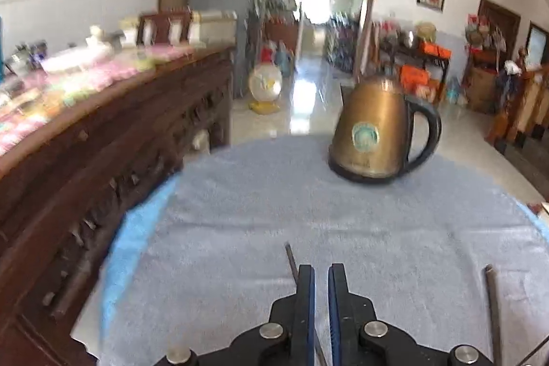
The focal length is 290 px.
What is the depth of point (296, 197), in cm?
51.8
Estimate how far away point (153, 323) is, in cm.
27.3
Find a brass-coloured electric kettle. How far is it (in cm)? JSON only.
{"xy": [373, 131], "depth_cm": 53.3}
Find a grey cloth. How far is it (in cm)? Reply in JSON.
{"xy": [413, 241], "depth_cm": 46.3}
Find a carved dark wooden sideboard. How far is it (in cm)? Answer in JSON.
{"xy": [64, 213], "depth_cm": 24.1}
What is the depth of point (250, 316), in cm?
31.3
